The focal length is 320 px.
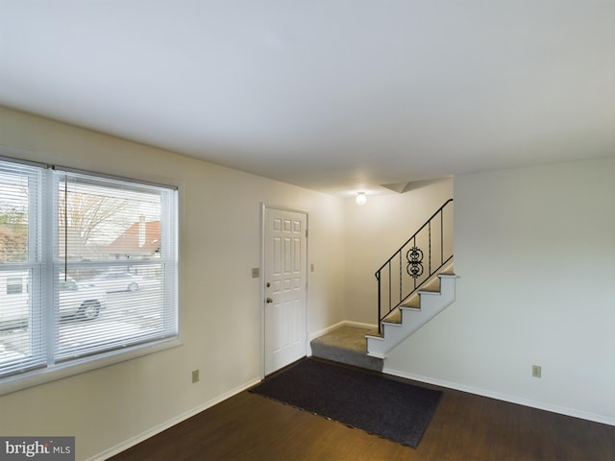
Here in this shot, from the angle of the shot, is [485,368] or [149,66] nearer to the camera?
[149,66]

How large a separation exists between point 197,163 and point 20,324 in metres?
1.82

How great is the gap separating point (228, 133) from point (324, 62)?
1.15 m

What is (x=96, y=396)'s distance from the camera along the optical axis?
2.35 metres

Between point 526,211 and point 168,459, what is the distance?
397 cm

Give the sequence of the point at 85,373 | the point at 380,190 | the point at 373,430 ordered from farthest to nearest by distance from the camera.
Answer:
the point at 380,190, the point at 373,430, the point at 85,373

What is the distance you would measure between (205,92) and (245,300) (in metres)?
2.44

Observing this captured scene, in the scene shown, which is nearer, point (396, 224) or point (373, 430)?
point (373, 430)

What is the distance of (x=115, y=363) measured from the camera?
246 cm

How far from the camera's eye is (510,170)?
3424 mm

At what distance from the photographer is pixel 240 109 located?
1958mm

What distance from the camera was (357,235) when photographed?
5590mm

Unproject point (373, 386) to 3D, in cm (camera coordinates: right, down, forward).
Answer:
(76, 181, 368)

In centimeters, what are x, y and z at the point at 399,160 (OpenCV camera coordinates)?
(89, -68, 310)

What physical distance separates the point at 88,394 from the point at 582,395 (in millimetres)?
4290

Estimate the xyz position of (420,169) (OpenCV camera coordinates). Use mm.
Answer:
(1230, -665, 3469)

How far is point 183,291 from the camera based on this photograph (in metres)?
2.94

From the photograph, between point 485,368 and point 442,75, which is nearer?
point 442,75

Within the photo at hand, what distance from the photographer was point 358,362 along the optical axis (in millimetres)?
4285

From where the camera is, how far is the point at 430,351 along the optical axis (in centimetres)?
378

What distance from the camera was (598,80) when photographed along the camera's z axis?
1.58 meters

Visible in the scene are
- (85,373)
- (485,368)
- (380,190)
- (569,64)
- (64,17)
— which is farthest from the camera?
(380,190)

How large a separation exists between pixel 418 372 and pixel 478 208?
2.06 metres
